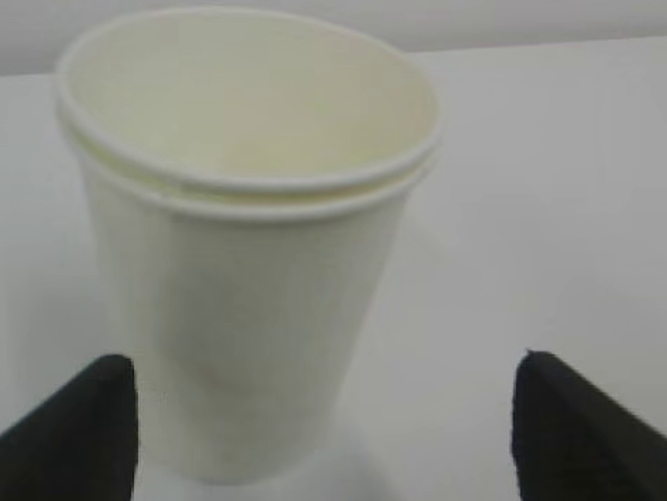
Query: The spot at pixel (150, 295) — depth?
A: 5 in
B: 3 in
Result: A
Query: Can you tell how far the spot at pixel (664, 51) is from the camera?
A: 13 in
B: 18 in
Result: B
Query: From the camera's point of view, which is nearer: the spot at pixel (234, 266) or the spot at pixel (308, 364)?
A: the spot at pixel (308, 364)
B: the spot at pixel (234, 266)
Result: B
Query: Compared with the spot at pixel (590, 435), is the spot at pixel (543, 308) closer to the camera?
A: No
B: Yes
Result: A
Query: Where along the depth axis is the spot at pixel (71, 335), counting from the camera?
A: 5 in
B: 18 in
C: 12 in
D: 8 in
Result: D
